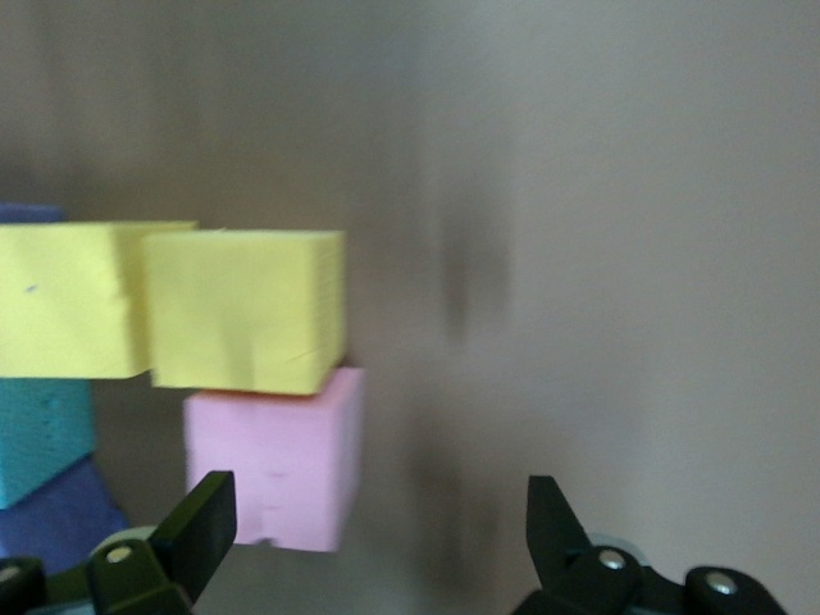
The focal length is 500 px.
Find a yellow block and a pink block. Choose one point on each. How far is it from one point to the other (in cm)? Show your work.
Yellow block: at (72, 297), depth ≈ 18.3 cm
Pink block: at (288, 447), depth ≈ 19.7 cm
Difference in the image plane ≈ 9.8 cm
Depth difference = 19.7 - 18.3 = 1.4 cm
Total distance = √(difference in the image plane² + depth difference²) = √(9.8² + 1.4²) = 9.9 cm
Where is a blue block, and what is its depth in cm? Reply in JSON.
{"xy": [69, 515], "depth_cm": 24.5}
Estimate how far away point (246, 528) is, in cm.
20.5
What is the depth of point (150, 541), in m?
0.114
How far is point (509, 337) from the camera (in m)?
0.243
